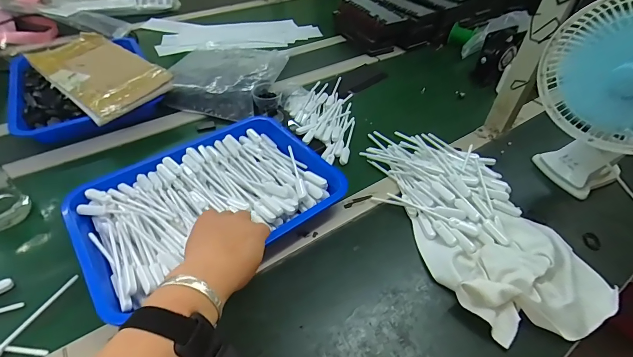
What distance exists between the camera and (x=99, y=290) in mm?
395

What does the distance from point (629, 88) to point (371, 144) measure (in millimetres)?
384

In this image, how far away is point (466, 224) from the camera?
19.50 inches

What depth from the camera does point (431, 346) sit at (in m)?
0.398

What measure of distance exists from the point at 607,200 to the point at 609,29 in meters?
0.286

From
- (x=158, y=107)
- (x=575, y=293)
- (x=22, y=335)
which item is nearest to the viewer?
(x=22, y=335)

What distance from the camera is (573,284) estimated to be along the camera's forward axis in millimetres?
450

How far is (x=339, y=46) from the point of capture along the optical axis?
39.89 inches

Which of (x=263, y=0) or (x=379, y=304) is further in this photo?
(x=263, y=0)

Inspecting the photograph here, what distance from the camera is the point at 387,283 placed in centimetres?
45.3

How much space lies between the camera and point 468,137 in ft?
2.306

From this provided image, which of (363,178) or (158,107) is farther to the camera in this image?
(158,107)

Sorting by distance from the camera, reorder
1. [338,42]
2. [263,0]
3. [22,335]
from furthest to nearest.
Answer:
[263,0], [338,42], [22,335]

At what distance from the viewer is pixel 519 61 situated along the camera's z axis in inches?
24.61

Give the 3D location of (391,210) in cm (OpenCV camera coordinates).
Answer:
(12.5, 5.3, 55.5)

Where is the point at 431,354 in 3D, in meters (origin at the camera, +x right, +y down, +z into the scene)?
(0.135, 0.205, 0.392)

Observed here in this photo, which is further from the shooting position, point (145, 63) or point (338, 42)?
point (338, 42)

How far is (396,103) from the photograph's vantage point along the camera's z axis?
800 mm

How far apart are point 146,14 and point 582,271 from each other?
1300mm

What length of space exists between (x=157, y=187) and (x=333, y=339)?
13.74 inches

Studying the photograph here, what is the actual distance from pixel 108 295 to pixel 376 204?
39.0 cm

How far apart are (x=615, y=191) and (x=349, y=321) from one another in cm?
50.6

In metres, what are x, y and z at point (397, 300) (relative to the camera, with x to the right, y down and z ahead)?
(0.106, 0.159, 0.438)
